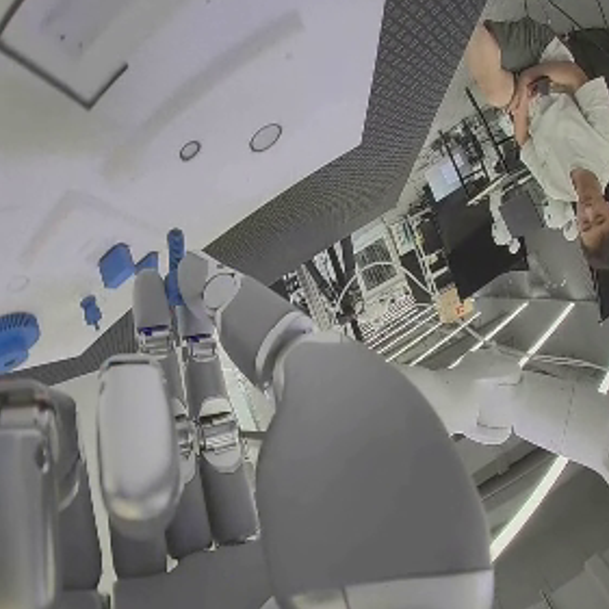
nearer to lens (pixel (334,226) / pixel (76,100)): pixel (76,100)
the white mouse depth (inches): Not found.
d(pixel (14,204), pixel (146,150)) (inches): 2.7
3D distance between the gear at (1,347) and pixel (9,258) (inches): 3.2
